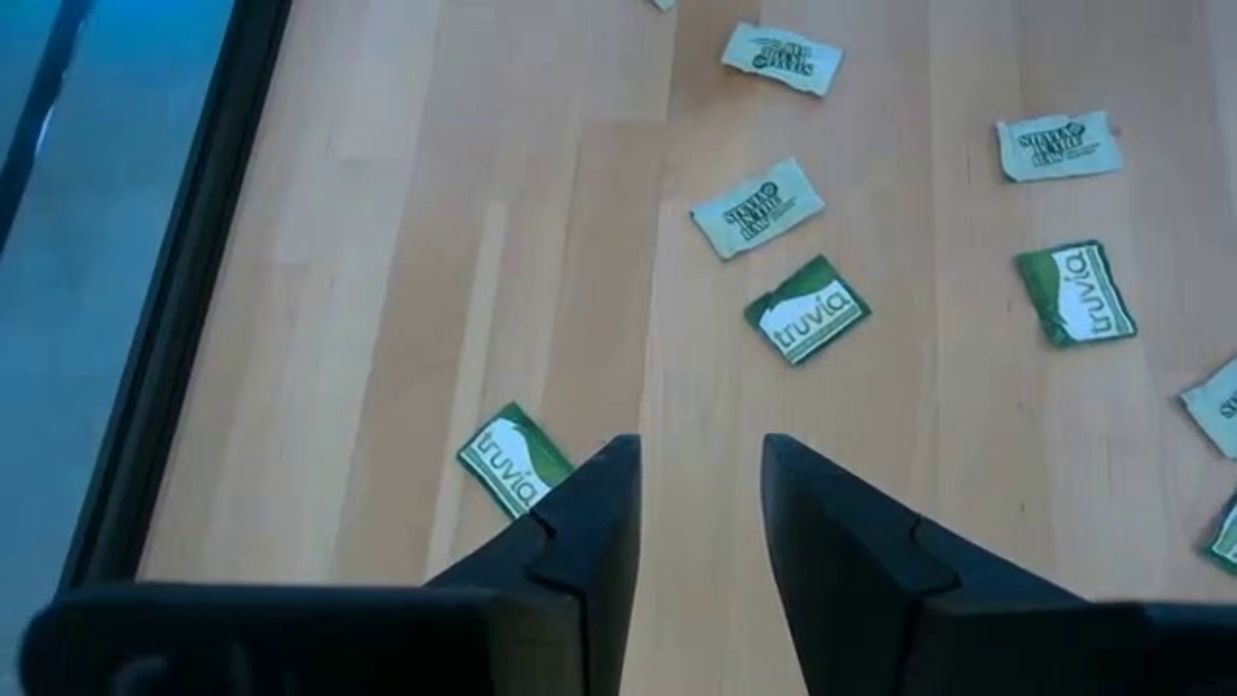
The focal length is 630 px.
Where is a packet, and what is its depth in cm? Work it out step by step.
Position in the image: (515, 461)
Edge pixels: (484, 487), (545, 433)
Span in the image = sqrt((545 - 484)**2 + (487 - 433)**2) = 81 px
Actual span ~ 3.8 cm
Depth = focal length * actual span / span in the image = 630 * 3.8 / 81 = 29.6 cm
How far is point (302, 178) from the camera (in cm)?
35.5
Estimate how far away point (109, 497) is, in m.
0.30
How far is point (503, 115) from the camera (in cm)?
35.4
